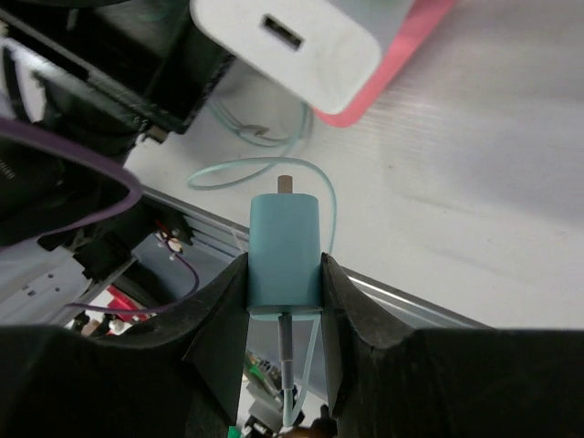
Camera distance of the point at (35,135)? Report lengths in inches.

It's 7.2 in away.

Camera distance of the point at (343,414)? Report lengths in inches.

It's 3.3 in away.

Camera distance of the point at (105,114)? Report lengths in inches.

It's 7.8 in away.

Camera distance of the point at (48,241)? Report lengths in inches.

It's 10.4 in away.

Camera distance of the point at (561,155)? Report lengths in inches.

It's 6.6 in away.

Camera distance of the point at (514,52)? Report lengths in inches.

It's 5.9 in away.

